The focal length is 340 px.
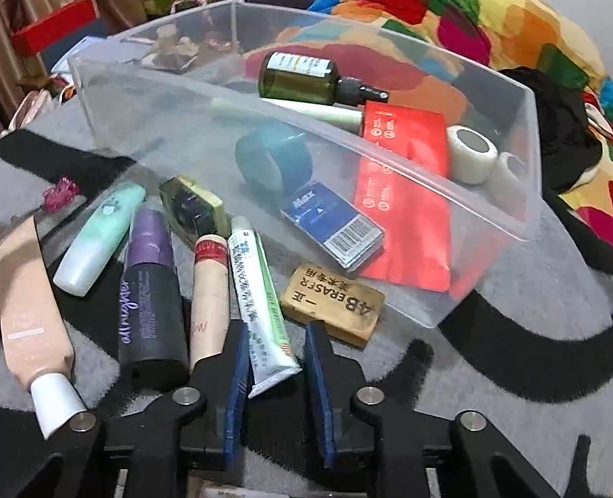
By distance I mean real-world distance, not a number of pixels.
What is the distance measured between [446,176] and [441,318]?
0.294 ft

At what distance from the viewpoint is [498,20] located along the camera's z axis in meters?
0.547

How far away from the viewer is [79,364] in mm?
115

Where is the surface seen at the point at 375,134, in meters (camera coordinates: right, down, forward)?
(0.043, -0.069, 0.194)

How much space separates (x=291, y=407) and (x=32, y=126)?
1.042 feet

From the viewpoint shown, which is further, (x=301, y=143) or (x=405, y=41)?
(x=405, y=41)

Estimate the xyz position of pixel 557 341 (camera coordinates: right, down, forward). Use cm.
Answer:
(13.8, 4.9, 14.2)

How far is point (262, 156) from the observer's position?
0.129 metres

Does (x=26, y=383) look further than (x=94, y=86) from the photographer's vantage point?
No

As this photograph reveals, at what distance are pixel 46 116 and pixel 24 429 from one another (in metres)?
0.285

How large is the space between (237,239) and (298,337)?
0.162ft

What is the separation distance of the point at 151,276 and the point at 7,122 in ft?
6.107

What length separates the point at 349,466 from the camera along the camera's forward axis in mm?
63

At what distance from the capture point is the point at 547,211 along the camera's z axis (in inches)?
7.30

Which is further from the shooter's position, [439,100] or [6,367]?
[439,100]

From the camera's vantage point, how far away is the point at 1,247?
0.135 meters

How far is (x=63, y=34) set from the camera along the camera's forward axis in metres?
0.696

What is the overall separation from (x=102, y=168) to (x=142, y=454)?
0.655 feet

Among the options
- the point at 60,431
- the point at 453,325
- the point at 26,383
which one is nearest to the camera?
the point at 60,431

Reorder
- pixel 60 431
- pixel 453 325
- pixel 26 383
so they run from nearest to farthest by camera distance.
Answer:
pixel 60 431 < pixel 26 383 < pixel 453 325

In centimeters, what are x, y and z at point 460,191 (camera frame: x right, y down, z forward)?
(4.6, -1.7, 9.2)

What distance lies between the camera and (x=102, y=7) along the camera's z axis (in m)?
1.194

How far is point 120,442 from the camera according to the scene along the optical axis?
5.7 cm
